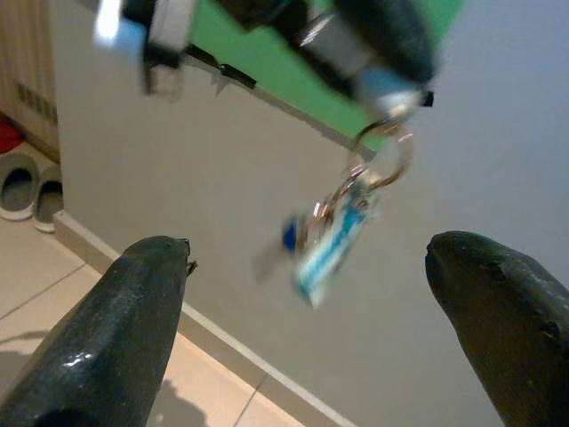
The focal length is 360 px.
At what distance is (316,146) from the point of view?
51.5 cm

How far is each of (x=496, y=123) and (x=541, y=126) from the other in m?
0.043

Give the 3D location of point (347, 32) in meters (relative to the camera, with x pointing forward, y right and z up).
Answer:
(0.130, 0.023, 0.064)

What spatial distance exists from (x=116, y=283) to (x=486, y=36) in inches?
17.25

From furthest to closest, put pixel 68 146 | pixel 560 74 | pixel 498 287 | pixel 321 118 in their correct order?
pixel 68 146
pixel 321 118
pixel 560 74
pixel 498 287

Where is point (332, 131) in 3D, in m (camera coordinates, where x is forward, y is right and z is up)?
(0.492, 0.069, 0.107)

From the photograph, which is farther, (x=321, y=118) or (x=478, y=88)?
(x=321, y=118)

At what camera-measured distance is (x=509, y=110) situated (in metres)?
0.395

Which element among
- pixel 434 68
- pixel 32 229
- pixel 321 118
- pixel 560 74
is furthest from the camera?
pixel 32 229

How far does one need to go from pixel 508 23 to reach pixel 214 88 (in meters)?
0.386

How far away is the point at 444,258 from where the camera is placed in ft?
0.304

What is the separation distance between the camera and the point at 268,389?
855 millimetres

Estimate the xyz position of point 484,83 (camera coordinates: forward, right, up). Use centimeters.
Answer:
(39.4, 22.1, 13.9)

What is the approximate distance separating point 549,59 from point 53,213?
1.146 meters

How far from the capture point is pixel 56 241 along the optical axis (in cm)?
100.6

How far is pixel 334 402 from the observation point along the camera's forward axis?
783 mm

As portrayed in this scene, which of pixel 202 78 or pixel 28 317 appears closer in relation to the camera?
pixel 202 78

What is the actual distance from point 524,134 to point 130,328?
45.9 cm

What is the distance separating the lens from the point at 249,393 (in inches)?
34.20

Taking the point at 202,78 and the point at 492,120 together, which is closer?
the point at 492,120

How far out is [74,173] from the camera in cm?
86.5

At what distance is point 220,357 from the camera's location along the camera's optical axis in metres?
0.889

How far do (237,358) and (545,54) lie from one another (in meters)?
0.800
